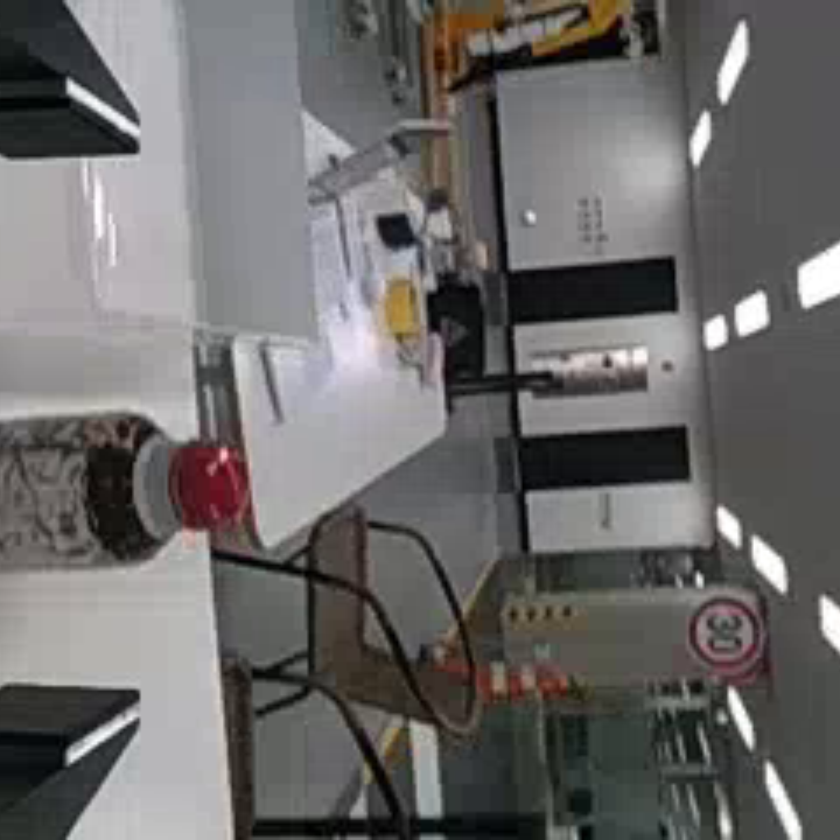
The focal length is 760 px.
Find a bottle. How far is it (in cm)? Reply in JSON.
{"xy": [54, 491], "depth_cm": 29.4}
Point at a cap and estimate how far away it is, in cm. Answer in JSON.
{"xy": [208, 470], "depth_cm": 31.1}
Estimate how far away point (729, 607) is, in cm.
437.1
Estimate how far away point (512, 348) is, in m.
9.459
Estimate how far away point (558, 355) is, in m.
9.506
